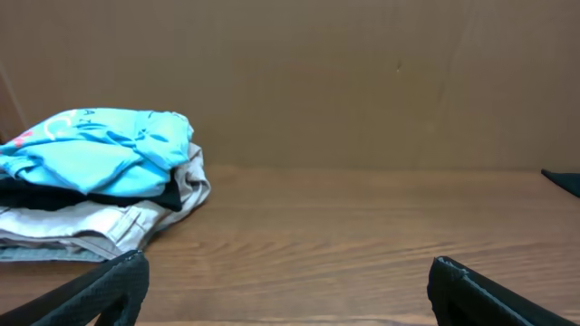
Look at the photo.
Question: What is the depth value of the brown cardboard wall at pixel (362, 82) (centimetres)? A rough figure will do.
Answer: The depth is 57 centimetres.

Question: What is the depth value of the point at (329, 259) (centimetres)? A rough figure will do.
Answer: The depth is 40 centimetres.

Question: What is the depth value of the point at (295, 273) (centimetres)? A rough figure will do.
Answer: The depth is 37 centimetres.

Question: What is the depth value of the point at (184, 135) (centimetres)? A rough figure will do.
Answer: The depth is 42 centimetres.

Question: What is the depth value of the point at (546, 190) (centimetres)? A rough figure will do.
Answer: The depth is 61 centimetres.

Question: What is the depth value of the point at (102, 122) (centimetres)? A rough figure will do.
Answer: The depth is 40 centimetres.

